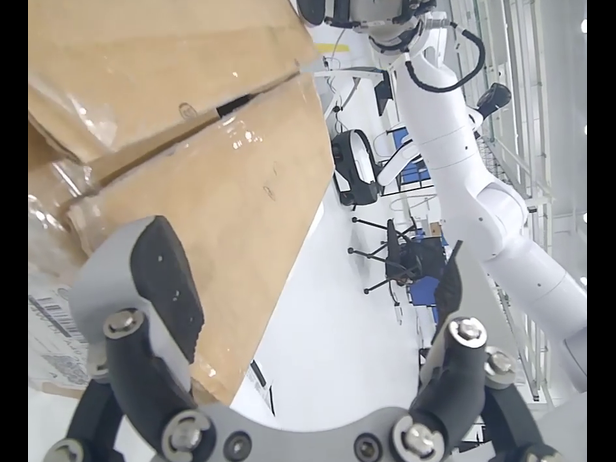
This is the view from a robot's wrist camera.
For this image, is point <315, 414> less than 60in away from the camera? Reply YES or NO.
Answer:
NO.
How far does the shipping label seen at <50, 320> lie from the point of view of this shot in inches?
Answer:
5.1in.
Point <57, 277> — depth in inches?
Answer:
4.2in.
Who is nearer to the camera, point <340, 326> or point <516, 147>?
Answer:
Point <340, 326>.
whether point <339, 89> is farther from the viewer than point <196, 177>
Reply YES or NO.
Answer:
YES.
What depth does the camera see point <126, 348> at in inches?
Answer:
2.9in.
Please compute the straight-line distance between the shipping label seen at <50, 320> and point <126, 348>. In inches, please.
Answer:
3.6in.
